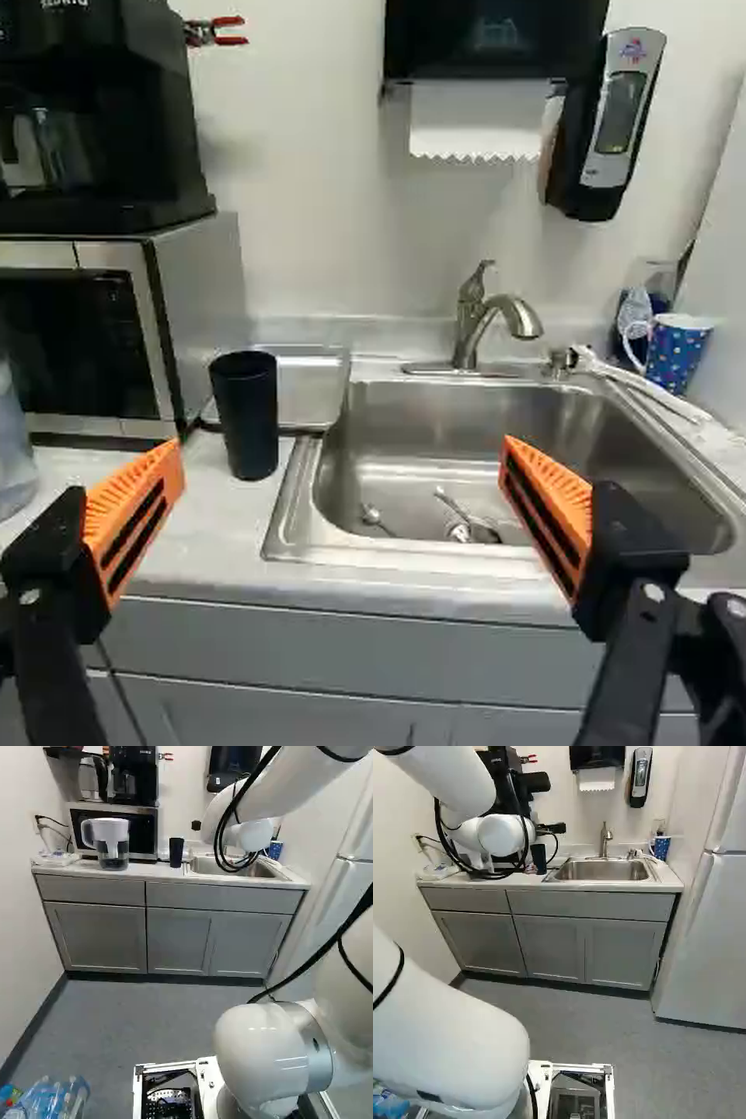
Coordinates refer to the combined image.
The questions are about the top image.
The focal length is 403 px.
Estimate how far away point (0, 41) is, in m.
0.478
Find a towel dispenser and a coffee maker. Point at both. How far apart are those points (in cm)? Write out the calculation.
Towel dispenser: at (500, 12), depth ≈ 51.5 cm
Coffee maker: at (93, 98), depth ≈ 55.9 cm
Offset in the image plane ≈ 56.3 cm
Depth offset = 55.9 − 51.5 = 4.4 cm
Distance = √(offset in the image plane² + depth offset²) = √(56.3² + 4.4²) = 56.5 cm
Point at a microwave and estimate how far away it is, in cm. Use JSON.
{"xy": [179, 297], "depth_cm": 58.1}
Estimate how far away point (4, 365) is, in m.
0.479
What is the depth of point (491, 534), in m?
0.740
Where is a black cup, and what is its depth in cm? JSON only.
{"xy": [243, 416], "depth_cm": 53.2}
